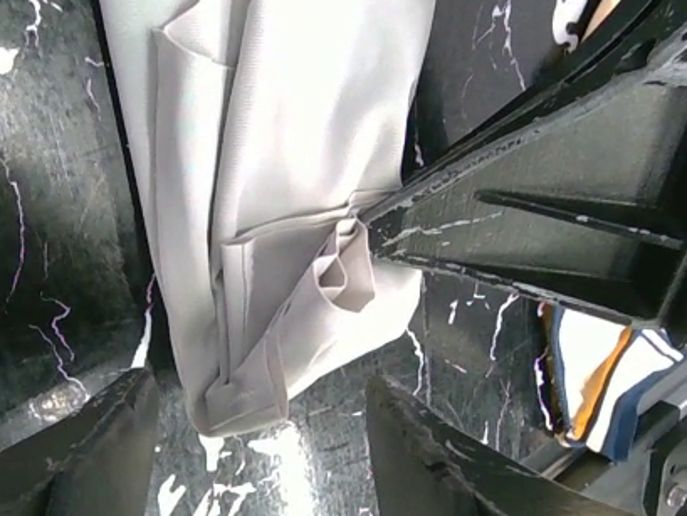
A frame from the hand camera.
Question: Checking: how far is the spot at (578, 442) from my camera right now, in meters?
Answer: 0.296 m

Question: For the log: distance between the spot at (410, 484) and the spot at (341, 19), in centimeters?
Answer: 11.3 cm

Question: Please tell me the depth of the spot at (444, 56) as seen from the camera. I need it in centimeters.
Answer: 20.5 cm

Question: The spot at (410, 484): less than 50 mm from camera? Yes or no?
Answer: no

